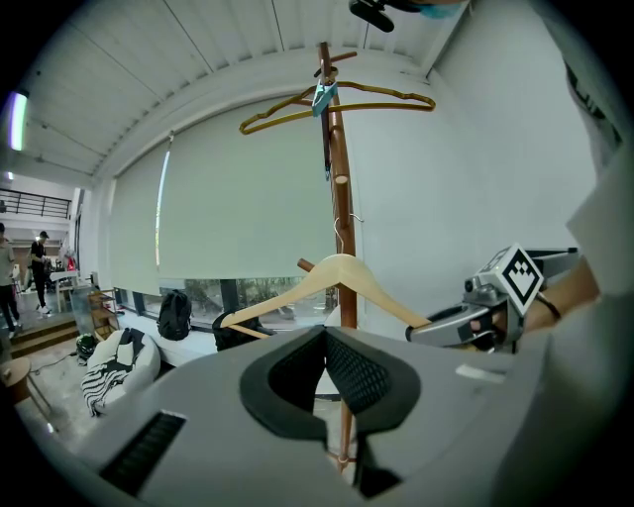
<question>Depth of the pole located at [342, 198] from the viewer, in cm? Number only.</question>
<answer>19.6</answer>
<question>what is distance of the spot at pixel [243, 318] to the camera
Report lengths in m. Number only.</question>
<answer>0.224</answer>
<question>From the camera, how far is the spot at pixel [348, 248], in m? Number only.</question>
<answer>0.258</answer>
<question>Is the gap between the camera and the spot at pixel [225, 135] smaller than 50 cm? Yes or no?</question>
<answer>No.</answer>
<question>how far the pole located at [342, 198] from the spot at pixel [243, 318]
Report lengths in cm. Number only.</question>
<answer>24.6</answer>
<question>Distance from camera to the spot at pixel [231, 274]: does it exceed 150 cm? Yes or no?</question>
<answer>No.</answer>
